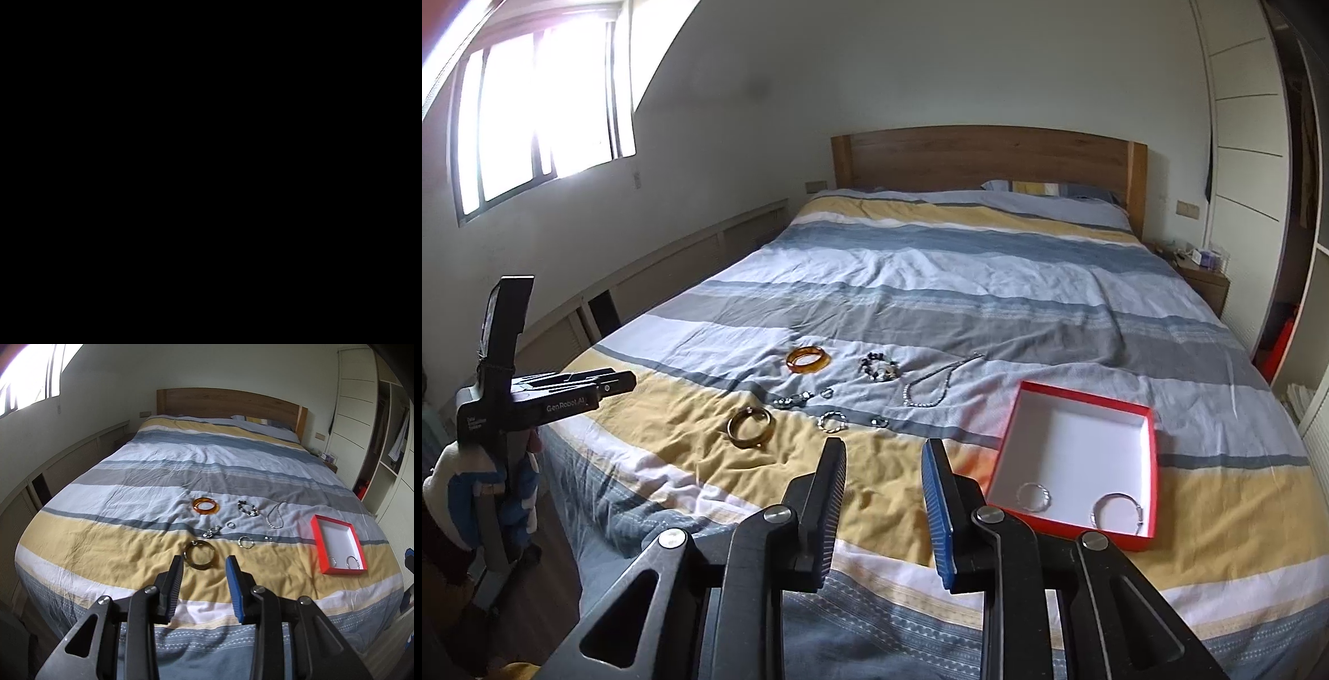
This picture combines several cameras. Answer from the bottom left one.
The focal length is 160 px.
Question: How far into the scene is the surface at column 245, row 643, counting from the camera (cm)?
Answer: around 19.8 centimeters

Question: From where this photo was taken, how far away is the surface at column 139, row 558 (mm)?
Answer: around 344 millimeters

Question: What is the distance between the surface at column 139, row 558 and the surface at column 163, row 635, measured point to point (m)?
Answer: around 0.187 meters

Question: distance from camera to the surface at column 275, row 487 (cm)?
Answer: around 62.1 centimeters

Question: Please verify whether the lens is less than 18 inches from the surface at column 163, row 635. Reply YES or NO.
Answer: YES

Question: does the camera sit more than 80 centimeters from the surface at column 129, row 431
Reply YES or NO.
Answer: YES

